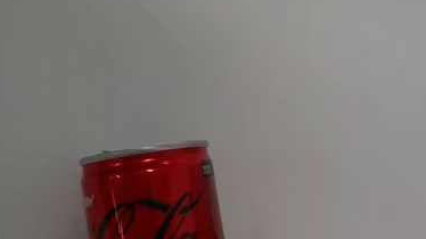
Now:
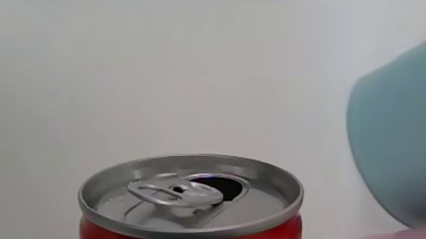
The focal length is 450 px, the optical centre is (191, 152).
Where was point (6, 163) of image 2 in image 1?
[162, 86]
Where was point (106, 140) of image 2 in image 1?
[267, 79]
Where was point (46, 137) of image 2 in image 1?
[206, 64]
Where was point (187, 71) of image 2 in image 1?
[367, 13]
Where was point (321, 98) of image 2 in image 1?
out of view
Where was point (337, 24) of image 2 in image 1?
out of view
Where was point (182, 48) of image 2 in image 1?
out of view
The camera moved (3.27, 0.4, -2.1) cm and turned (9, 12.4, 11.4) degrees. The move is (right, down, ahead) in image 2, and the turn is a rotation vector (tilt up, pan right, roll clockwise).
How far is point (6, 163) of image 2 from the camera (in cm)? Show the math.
In image 1: (162, 86)
Lens distortion: small
With the camera's turn undone = (162, 86) rotated by (-9, -12.4, -11.4) degrees = (56, 173)
Shift in x = 56 − 6 = 50 px
Pixels from centre = 56 − 191 = -135 px
Depth = (focal length × move right − pixels from centre × move ahead) / shift = (450 × 3.27 − (-135) × (-2.1)) / 50 = (1471.5 − 283.5) / 50 = 1188 / 50 = 23.8 cm
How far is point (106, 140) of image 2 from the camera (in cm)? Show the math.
In image 1: (267, 79)
Lens distortion: small
With the camera's turn undone = (267, 79) rotated by (-9, -12.4, -11.4) degrees = (160, 147)
Shift in x = 160 − 106 = 54 px
Pixels from centre = 160 − 191 = -31 px
Depth = (focal length × move right − pixels from centre × move ahead) / shift = (450 × 3.27 − (-31) × (-2.1)) / 54 = (1471.5 − 65.1) / 54 = 1406.4 / 54 = 26.0 cm
